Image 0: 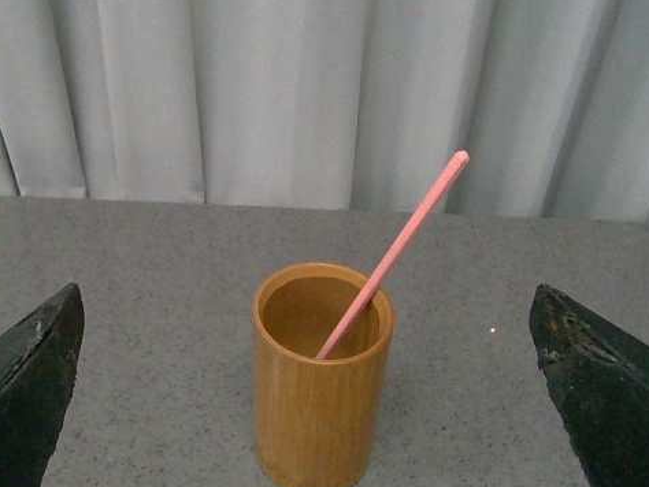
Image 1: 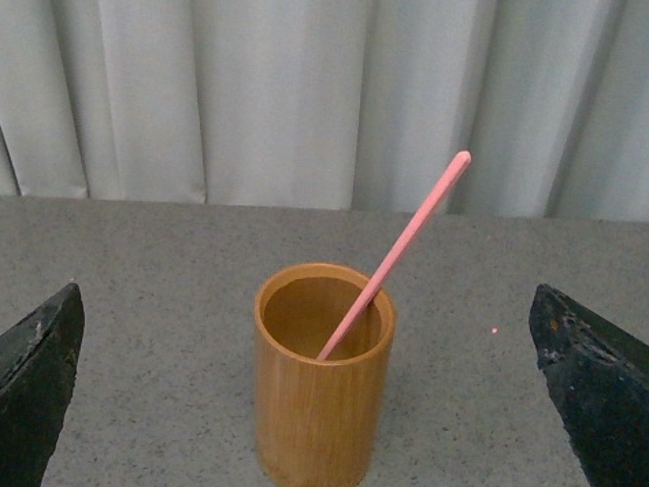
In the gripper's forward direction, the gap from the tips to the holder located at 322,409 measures 119 mm.
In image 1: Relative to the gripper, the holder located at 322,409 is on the right.
